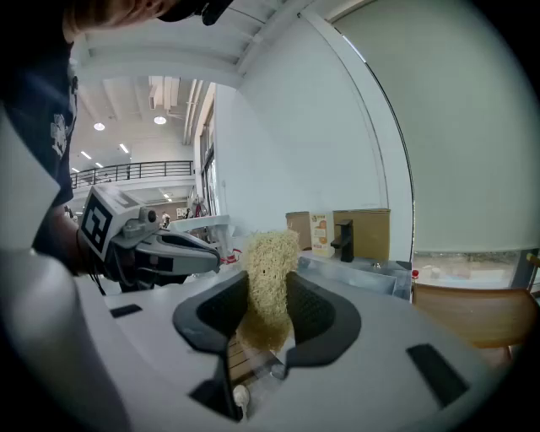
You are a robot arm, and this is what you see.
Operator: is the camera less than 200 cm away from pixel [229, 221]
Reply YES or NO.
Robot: YES
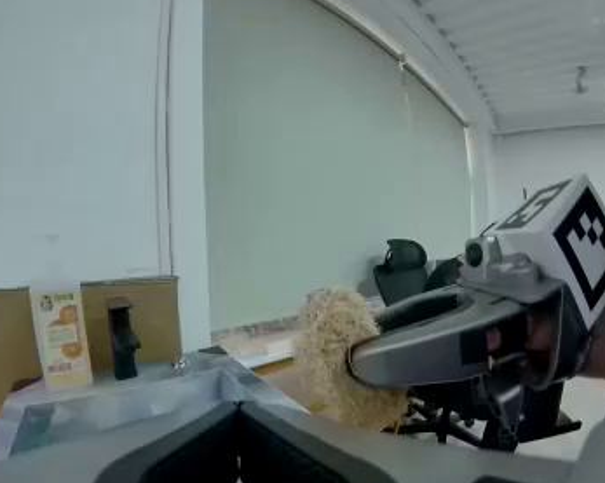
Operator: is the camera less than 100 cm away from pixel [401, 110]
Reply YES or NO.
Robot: NO
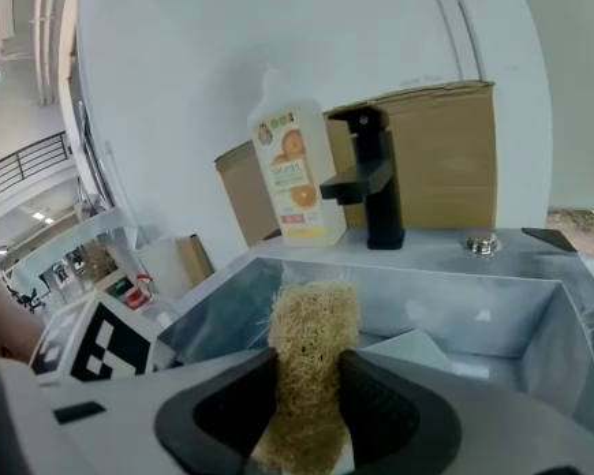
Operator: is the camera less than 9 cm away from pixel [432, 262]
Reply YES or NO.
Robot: NO
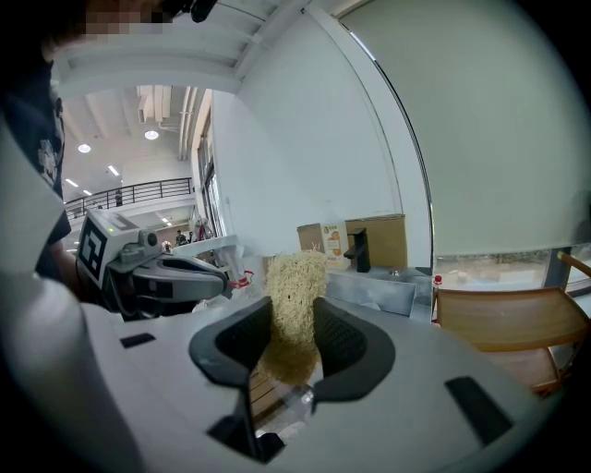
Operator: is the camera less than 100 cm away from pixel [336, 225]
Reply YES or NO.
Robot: YES
